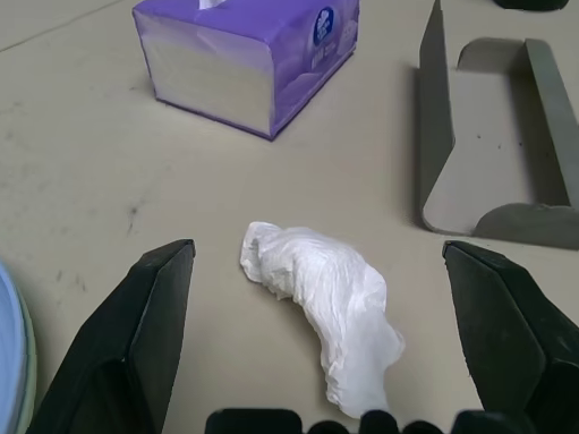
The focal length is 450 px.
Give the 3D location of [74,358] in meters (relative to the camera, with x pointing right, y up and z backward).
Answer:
(-0.037, -0.025, -0.076)

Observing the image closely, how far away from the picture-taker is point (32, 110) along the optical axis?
30.1 cm

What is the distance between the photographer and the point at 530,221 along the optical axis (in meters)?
0.21

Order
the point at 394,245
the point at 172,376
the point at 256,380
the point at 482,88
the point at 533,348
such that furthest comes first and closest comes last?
1. the point at 482,88
2. the point at 394,245
3. the point at 256,380
4. the point at 172,376
5. the point at 533,348

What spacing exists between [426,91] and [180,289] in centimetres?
19.4

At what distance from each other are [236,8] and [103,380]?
223 mm

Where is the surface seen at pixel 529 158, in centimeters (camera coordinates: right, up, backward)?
(13.6, 3.4, -25.3)

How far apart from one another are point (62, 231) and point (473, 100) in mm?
259

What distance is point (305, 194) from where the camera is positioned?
241 mm

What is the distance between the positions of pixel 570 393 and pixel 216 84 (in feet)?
0.78

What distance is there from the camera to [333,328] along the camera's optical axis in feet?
0.56

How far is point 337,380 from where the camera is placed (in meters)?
0.16

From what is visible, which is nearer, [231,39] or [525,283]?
[525,283]

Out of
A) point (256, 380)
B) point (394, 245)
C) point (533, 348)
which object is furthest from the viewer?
point (394, 245)

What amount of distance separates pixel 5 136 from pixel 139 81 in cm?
9.5

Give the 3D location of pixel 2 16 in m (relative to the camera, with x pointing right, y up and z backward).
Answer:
(-0.255, 0.178, -0.397)

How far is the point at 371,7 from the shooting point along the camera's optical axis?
0.38 m

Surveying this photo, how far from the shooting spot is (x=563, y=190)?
0.21 m

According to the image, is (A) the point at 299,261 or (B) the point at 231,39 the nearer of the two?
(A) the point at 299,261

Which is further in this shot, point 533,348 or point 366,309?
point 366,309

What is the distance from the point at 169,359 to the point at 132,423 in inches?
0.70

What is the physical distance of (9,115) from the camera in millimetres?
298

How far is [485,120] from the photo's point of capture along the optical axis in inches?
10.95
